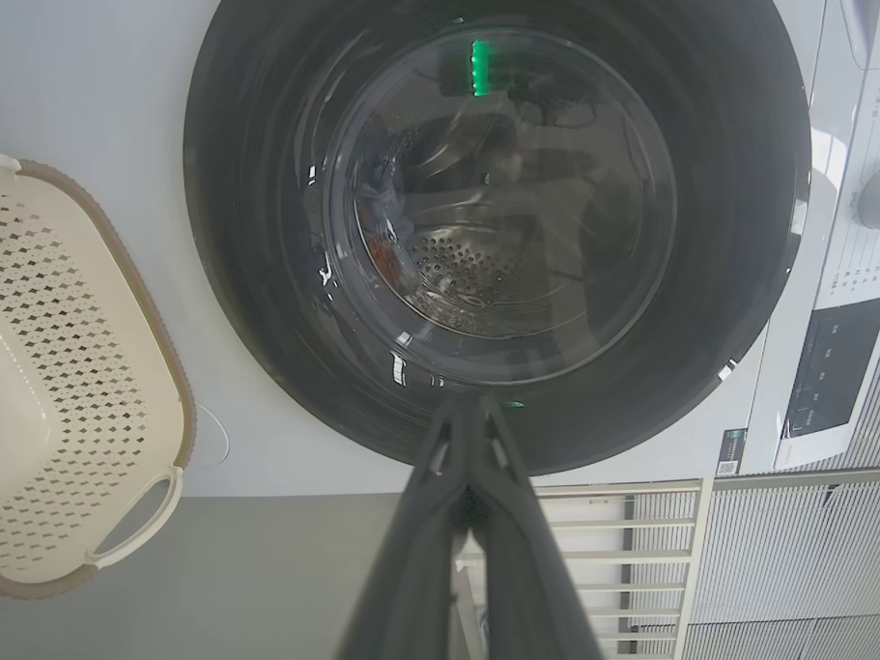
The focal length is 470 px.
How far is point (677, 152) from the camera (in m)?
0.347
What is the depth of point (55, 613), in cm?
41.8
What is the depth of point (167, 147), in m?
0.363
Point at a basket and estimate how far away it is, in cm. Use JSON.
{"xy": [28, 406], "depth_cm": 41.6}
